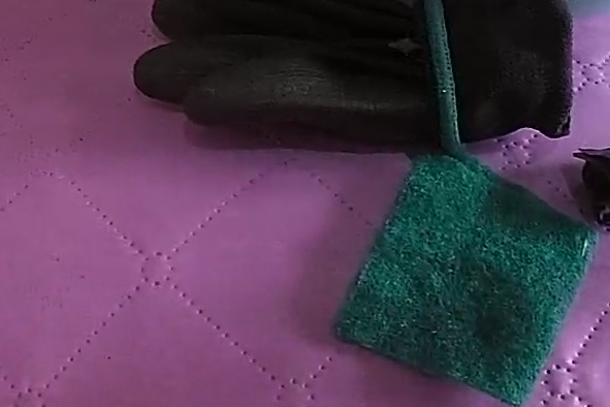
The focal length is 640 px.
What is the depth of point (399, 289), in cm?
19.4
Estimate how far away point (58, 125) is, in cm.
20.3
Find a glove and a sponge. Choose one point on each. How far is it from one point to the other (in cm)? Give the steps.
Glove: at (259, 55), depth ≈ 19.5 cm
Sponge: at (466, 288), depth ≈ 19.7 cm
Gap in the image plane ≈ 10.1 cm
Depth gap = 19.7 - 19.5 = 0.2 cm
Distance = sqrt(gap in the image plane^2 + depth gap^2) = sqrt(10.1^2 + 0.2^2) = 10.1 cm
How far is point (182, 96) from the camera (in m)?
0.201
